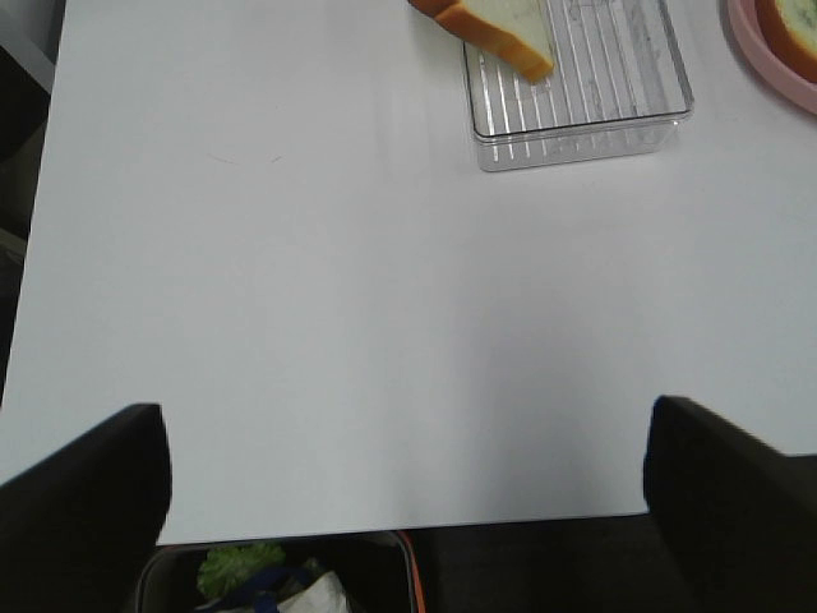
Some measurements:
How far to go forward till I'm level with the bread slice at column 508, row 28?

About 331 mm along the axis.

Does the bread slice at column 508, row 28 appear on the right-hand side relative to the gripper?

Yes.

